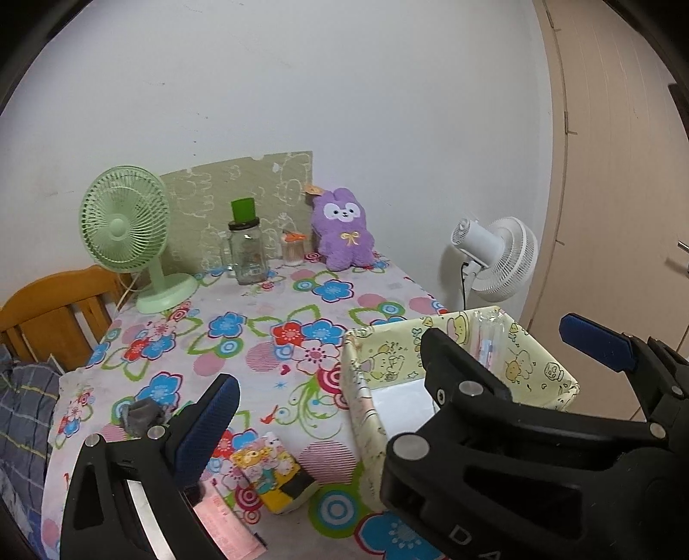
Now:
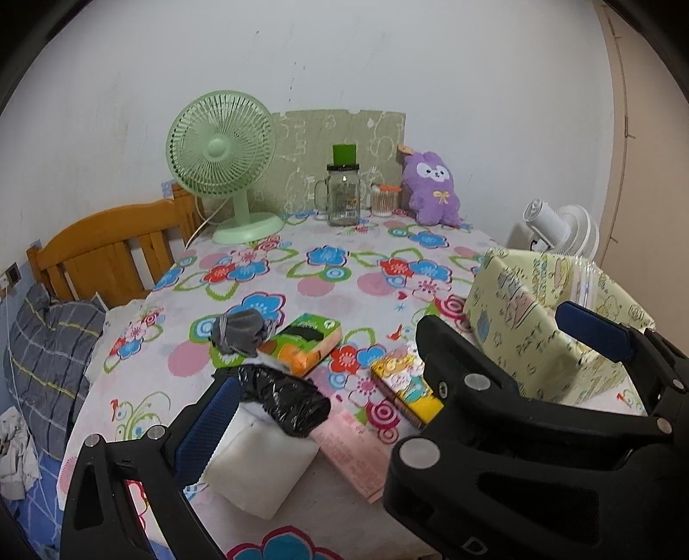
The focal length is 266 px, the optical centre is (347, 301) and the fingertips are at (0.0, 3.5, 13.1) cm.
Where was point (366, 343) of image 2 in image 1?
[241, 428]
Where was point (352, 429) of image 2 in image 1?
[218, 511]
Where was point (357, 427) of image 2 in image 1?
[222, 510]
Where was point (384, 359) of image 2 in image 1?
[245, 450]
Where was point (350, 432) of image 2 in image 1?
[217, 513]
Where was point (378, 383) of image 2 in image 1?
[241, 471]
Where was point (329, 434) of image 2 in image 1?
[203, 513]
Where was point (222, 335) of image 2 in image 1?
[126, 425]
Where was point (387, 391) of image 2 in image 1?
[248, 480]
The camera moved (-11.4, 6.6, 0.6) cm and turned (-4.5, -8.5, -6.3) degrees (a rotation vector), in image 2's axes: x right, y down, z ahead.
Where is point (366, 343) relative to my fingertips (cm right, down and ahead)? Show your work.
Match in image 1: (241, 428)
Lens distortion: too large to triangulate
Depth by eye ≈ 28.1 cm
Right of the camera = (x - centre x) * depth / focal length = (366 - 347) * 28.1 / 266 = 2.0 cm
Down from the camera = (y - centre y) * depth / focal length = (343 - 301) * 28.1 / 266 = 4.4 cm
From the fingertips = (right, down, depth) - fingertips = (2.0, 4.4, 28.1) - (0.0, 3.5, 13.1) = (2.0, 0.9, 15.0) cm
Between the fingers? no
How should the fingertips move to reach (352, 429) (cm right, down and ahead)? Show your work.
Match in image 1: (218, 511)
Lens distortion: too large to triangulate
Depth by eye ≈ 18.9 cm
Right of the camera ≈ 0.4 cm
Down from the camera ≈ 9.9 cm
From the fingertips = (right, down, depth) - fingertips = (0.4, 9.9, 18.9) - (0.0, 3.5, 13.1) = (0.4, 6.4, 5.8) cm
Between the fingers? no
